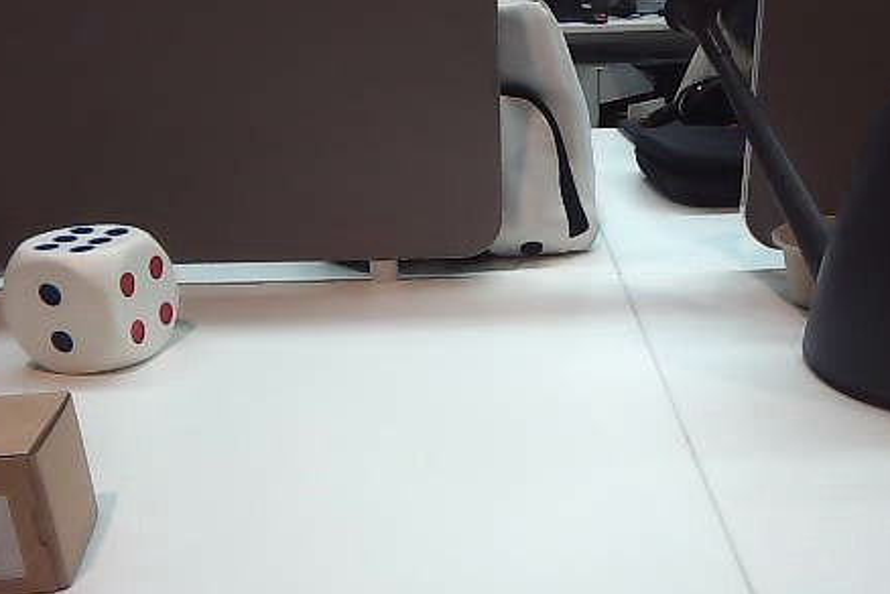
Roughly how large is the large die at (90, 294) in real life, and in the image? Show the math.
Actual size ≈ 10.2 cm
Edge pixels: (90, 224), (90, 371)
Apparent size = 371 − 224 = 147 px
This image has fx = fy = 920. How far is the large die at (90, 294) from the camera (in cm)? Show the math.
Depth = focal length × actual size ÷ apparent size = 920 × 10.2 ÷ 147 = 63.8 cm
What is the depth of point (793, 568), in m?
0.406
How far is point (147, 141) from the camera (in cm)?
72.6
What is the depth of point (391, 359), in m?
0.631
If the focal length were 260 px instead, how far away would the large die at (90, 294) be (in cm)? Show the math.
Depth = focal length × actual size ÷ apparent size = 260 × 10.2 ÷ 147 = 18.0 cm
